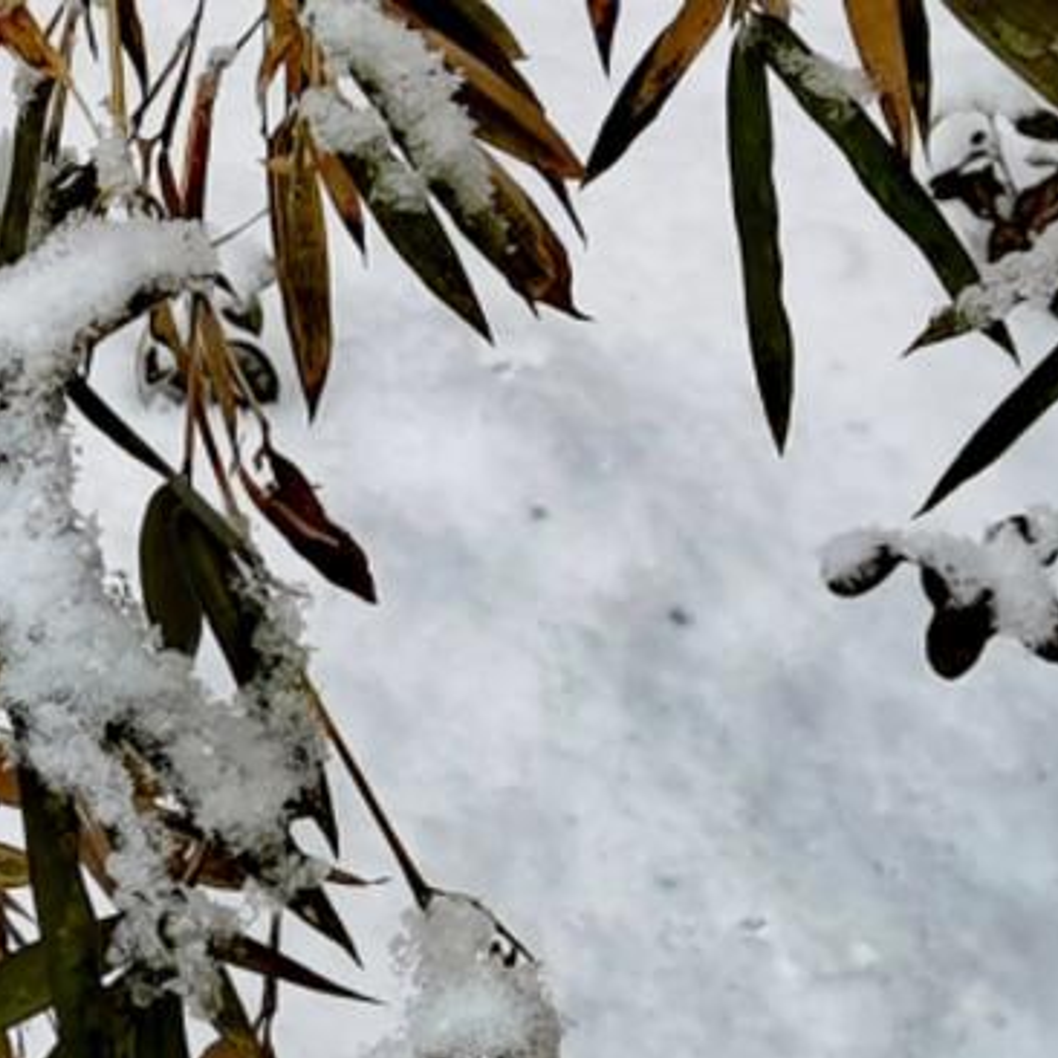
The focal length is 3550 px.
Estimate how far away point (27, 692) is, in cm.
63.1
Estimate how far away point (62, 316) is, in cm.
63.8
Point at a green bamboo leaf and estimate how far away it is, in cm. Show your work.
Location: (761, 229)
Opposite edges: (750, 21), (779, 449)
Span in the image = √((779 - 750)² + (449 - 21)²) = 429 px
True span ≈ 8.5 cm
Distance from the camera = focal length · true span / span in the image = 3550 · 8.5 / 429 = 70.3 cm
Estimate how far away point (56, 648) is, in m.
0.628
